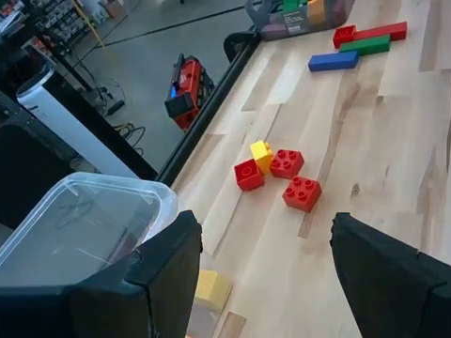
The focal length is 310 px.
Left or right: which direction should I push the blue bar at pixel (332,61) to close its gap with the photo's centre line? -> left
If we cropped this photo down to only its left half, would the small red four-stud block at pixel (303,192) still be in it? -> no
